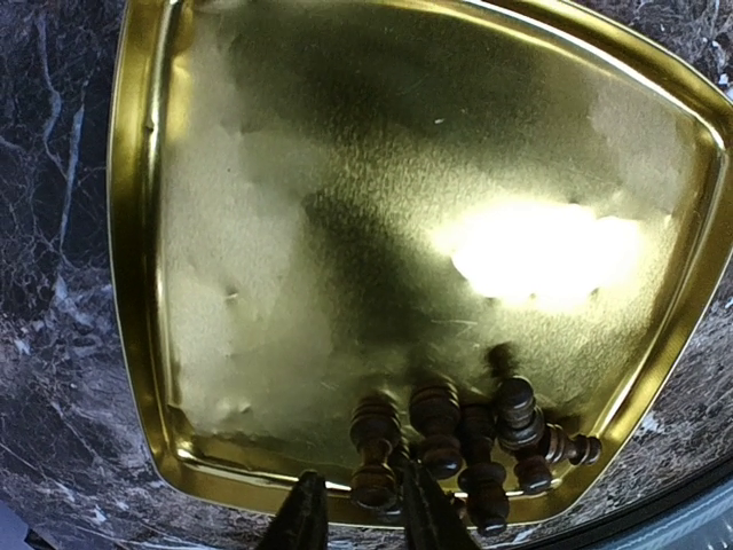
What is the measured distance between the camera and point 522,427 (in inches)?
4.25

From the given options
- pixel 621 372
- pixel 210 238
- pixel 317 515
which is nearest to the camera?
pixel 317 515

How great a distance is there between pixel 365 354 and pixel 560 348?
6.2 cm

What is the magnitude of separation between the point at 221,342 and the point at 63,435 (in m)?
0.116

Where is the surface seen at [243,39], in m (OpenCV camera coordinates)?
(-0.026, -0.054, 0.076)

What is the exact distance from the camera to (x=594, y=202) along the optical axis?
0.300 ft

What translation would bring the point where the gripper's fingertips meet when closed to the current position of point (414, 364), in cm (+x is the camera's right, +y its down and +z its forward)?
(1.4, -2.8, 2.1)

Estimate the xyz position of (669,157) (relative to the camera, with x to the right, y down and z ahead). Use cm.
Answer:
(9.0, -3.4, 8.5)

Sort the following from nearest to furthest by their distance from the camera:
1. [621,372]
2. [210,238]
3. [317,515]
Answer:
[317,515] → [210,238] → [621,372]

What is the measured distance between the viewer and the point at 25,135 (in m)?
0.083

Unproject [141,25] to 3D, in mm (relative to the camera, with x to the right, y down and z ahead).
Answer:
(-50, -58, 69)

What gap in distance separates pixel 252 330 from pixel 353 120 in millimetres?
63

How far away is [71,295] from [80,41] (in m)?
0.079

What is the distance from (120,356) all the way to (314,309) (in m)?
0.073

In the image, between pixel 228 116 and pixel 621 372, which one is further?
pixel 621 372

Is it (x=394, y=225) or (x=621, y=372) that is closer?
(x=394, y=225)

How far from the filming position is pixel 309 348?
11.0cm

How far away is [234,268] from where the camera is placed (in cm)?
10.0

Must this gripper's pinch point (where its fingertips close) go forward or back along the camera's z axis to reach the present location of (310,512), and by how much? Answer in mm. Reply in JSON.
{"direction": "back", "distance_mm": 21}

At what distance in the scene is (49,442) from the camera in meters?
0.142

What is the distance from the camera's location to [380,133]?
3.37 inches

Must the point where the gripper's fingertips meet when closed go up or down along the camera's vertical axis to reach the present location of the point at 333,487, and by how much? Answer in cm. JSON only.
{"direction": "down", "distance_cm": 2.9}

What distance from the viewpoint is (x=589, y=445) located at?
0.117m

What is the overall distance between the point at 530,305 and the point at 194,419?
11.7 cm

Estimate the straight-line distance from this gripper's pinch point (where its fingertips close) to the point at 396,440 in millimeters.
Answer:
21

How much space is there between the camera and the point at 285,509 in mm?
71
